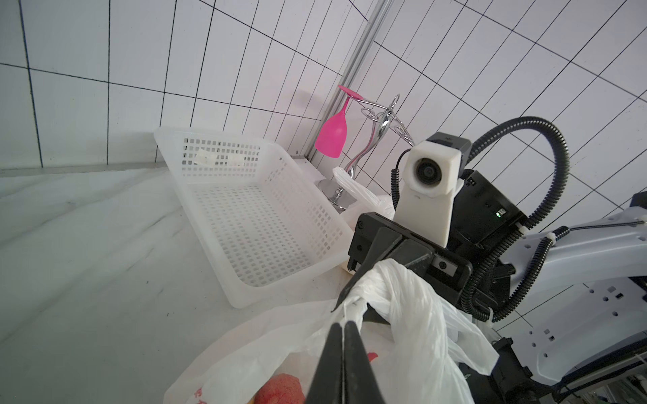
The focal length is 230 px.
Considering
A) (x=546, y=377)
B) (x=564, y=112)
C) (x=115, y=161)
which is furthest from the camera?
(x=564, y=112)

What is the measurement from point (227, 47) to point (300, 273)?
0.44 m

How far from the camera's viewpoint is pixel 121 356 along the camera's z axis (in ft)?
0.80

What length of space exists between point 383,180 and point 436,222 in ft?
1.99

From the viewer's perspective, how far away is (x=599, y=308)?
1.051ft

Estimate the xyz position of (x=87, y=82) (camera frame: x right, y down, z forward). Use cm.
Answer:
(-37.4, -17.0, 34.2)

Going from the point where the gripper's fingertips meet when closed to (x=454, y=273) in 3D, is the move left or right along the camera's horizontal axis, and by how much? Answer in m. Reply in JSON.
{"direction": "right", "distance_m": 0.091}

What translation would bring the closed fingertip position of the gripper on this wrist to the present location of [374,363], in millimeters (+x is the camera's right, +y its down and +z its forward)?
(20, 25, 18)

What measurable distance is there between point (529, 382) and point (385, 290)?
17.30 inches

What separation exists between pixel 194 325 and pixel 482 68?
0.80 m

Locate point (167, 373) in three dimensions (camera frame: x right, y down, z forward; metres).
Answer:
(-0.189, 0.179, 0.254)

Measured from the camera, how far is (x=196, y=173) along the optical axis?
46.5cm

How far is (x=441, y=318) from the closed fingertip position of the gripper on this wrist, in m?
0.06

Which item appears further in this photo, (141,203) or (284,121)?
(284,121)

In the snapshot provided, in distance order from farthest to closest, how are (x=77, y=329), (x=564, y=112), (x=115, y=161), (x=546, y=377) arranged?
(x=564, y=112) > (x=115, y=161) > (x=546, y=377) > (x=77, y=329)

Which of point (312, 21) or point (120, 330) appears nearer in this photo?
point (120, 330)

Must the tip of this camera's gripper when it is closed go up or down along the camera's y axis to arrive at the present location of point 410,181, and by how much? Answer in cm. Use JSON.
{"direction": "up", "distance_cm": 6.5}

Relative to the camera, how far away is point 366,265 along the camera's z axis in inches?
6.23

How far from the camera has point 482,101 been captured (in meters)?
0.60

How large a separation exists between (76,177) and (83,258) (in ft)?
0.49

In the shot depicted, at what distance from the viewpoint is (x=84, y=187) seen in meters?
0.35

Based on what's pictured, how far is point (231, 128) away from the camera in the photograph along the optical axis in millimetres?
576

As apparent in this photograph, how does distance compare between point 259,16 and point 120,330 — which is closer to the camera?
point 120,330

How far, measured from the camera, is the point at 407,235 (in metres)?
0.18

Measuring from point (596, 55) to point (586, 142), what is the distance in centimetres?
17.0

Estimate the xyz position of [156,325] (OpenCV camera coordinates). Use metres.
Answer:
(-0.219, 0.141, 0.278)

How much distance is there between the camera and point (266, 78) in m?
0.56
